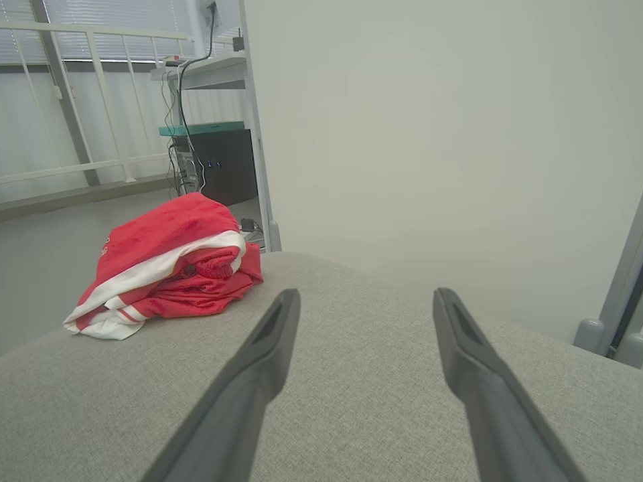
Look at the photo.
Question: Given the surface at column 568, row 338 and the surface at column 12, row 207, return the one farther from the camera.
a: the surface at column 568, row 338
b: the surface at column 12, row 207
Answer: b

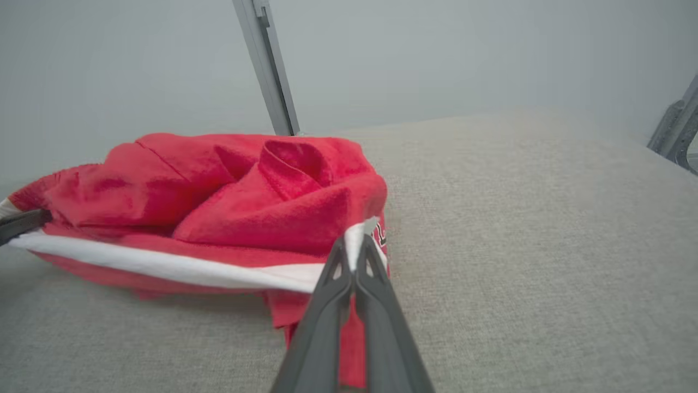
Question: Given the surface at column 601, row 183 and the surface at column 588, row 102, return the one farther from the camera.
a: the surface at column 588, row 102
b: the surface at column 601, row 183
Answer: a

